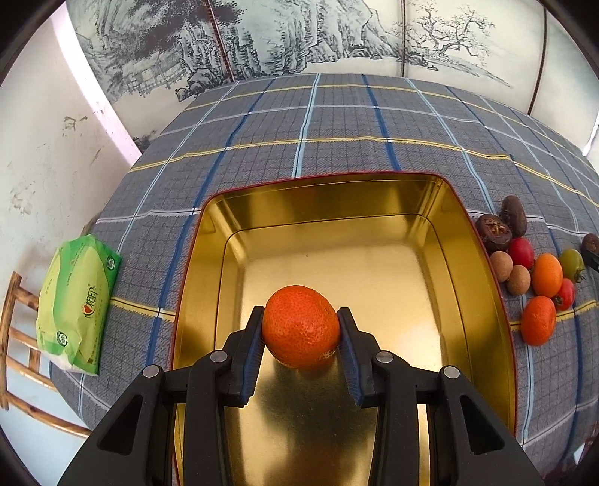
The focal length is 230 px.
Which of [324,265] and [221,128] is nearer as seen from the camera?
[324,265]

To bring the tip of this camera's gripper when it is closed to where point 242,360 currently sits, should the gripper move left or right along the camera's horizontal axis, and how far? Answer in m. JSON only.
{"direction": "left", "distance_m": 0.021}

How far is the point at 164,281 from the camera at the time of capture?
0.587 ft

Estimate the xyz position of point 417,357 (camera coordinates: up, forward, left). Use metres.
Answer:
(-0.068, 0.125, -0.076)

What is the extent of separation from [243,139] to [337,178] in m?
0.20

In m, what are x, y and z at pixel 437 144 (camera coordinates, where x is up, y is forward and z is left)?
(0.137, 0.229, -0.171)

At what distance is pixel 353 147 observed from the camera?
23.6 centimetres

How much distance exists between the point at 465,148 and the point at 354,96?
0.20 meters

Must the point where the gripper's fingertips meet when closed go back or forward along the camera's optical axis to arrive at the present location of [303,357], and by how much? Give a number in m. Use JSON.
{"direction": "back", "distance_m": 0.038}

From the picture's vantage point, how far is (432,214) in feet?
0.53

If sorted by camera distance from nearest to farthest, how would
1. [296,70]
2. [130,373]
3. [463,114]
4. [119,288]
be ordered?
1. [130,373]
2. [119,288]
3. [463,114]
4. [296,70]

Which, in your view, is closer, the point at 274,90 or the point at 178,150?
the point at 178,150

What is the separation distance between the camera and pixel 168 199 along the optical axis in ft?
0.77

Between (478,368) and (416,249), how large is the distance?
0.10 metres

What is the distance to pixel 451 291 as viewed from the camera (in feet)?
0.46

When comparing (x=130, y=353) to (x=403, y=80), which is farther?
(x=403, y=80)

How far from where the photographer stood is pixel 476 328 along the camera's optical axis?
0.11m

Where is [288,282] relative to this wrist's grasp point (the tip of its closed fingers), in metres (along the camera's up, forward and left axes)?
(0.014, 0.033, 0.009)

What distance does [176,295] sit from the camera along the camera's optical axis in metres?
0.17

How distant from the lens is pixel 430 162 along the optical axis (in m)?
0.21

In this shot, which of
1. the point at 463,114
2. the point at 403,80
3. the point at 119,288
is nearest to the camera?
the point at 119,288

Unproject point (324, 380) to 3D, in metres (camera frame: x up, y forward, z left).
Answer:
(-0.079, 0.127, -0.014)

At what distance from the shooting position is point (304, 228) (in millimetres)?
184

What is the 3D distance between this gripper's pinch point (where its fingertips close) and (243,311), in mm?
49

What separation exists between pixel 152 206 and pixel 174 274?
0.12m

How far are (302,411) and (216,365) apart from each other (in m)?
0.08

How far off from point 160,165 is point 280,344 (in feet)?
1.09
